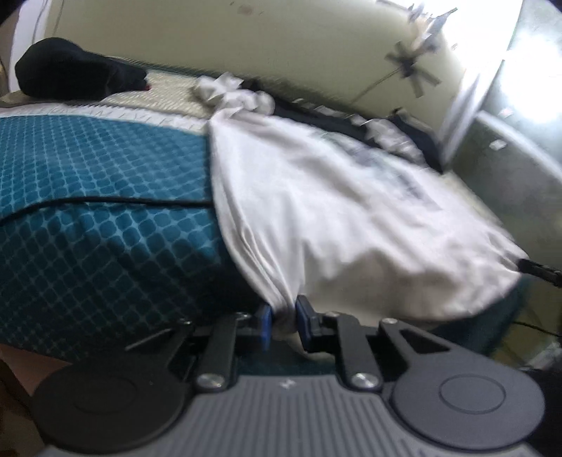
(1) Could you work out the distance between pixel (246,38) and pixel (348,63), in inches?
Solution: ~11.8 in
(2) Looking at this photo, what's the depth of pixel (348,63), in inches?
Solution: ~24.4 in
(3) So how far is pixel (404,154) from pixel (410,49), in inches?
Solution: ~17.8 in
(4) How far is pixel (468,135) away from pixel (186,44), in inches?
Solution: ~36.1 in
